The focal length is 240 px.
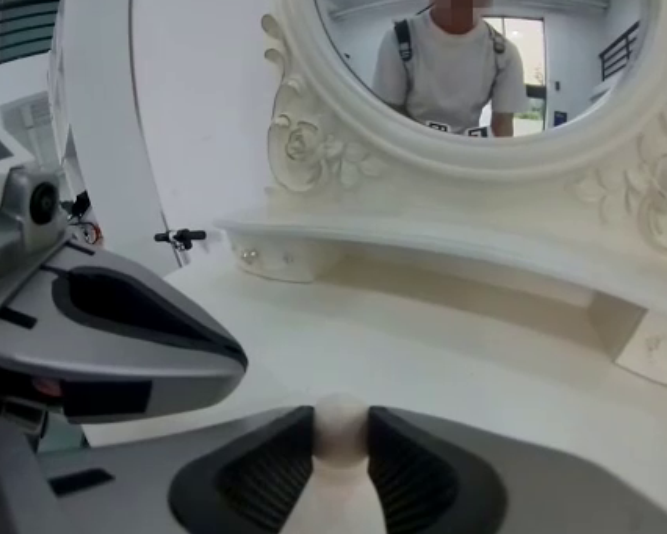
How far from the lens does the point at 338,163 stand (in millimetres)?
342

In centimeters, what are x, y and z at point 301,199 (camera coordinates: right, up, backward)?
(-5.5, 11.6, -39.9)

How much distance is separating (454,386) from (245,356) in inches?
6.43

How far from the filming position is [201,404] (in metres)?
0.085

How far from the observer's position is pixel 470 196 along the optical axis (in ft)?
0.860

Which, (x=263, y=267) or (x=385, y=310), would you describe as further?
(x=263, y=267)

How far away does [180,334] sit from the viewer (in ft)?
0.325

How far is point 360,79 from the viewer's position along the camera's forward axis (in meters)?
0.291

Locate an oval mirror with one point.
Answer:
(475, 11)

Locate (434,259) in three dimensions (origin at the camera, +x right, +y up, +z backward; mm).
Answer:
(145, 13, -322)

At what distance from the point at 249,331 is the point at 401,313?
17.5cm

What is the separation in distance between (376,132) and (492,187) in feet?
0.520

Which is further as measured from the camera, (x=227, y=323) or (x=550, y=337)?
(x=227, y=323)

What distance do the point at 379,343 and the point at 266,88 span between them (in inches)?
17.23

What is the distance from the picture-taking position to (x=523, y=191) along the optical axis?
0.223m

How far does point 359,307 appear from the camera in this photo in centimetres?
27.3

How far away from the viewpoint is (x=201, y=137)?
52.3cm

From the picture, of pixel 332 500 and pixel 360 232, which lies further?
pixel 360 232
